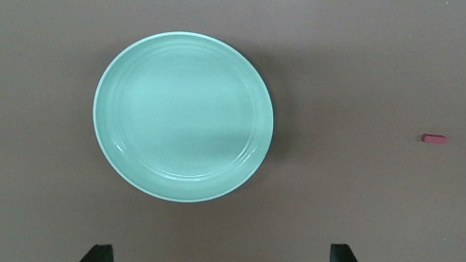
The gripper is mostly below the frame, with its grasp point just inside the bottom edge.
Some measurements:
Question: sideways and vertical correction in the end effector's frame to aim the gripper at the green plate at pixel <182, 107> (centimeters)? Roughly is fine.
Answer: 6 centimeters to the left, 5 centimeters up

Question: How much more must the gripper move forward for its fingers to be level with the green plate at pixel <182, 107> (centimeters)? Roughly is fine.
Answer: ~27 centimeters

